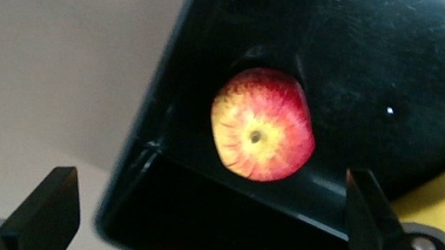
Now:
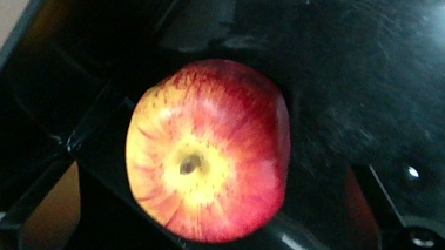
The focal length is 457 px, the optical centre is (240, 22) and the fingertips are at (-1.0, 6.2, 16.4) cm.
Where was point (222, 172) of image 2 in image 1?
[276, 137]
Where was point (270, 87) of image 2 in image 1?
[289, 78]
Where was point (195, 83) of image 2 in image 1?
[248, 88]
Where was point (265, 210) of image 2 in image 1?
[306, 152]
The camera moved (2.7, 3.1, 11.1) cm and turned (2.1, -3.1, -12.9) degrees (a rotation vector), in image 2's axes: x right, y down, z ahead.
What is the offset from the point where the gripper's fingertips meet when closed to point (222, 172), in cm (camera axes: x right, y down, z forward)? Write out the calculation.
Match in image 1: (276, 137)
Lens distortion: small
Corrected for the turn = (276, 137) rotated by (-2.1, 3.1, 12.9) degrees = (272, 163)
Shift in x = 272 - 222 = 50 px
Pixels from centre = 272 - 240 = 32 px
Depth = (focal length × move right - pixels from centre × move ahead) / shift = (457 × 2.7 - 32 × 11.1) / 50 = (1233.9 - 355.2) / 50 = 878.7 / 50 = 17.6 cm
Right of the camera = (x - centre x) × depth / focal length = (222 - 240) × 17.6 / 457 = -0.7 cm
Down from the camera = (y - centre y) × depth / focal length = (172 - 22) × 17.6 / 457 = 5.8 cm
Offset = (right, down, depth) - fingertips = (-0.7, 5.8, 17.6) - (-1.0, 6.2, 16.4) = (0.3, -0.4, 1.2) cm
If I closed now, would that point be between the fingertips? maybe
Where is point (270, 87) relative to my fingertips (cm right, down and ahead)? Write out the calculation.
Match in image 1: (289, 78)
Lens distortion: small
Corrected for the turn = (289, 78) rotated by (-2.1, 3.1, 12.9) degrees = (298, 108)
Shift in x = 298 - 270 = 28 px
Pixels from centre = 298 - 240 = 58 px
Depth = (focal length × move right - pixels from centre × move ahead) / shift = (457 × 2.7 - 58 × 11.1) / 28 = (1233.9 - 643.8) / 28 = 590.1 / 28 = 21.1 cm
Right of the camera = (x - centre x) × depth / focal length = (270 - 240) × 21.1 / 457 = 1.4 cm
Down from the camera = (y - centre y) × depth / focal length = (87 - 22) × 21.1 / 457 = 3.0 cm
Offset = (right, down, depth) - fingertips = (1.4, 3.0, 21.1) - (-1.0, 6.2, 16.4) = (2.4, -3.2, 4.7) cm
If I closed now, would that point be between the fingertips? no
